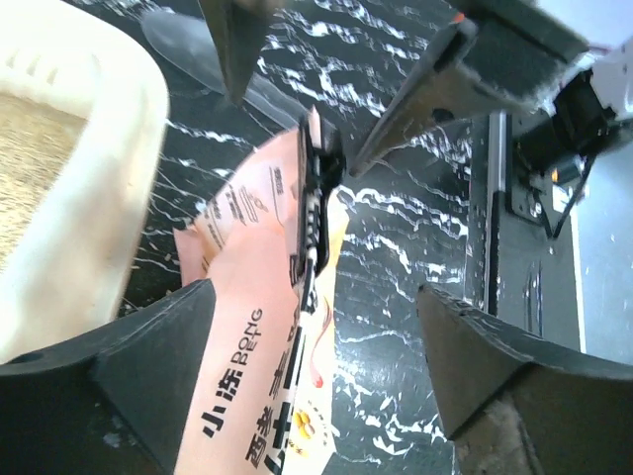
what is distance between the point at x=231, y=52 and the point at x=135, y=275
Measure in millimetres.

Approximately 221 millimetres.

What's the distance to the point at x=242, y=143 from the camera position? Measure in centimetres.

Approximately 39 centimetres.

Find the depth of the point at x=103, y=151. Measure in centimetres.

Approximately 22 centimetres.

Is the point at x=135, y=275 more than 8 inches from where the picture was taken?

Yes.

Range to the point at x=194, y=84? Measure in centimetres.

Approximately 39 centimetres.

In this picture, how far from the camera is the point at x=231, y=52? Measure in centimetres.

Approximately 16 centimetres.

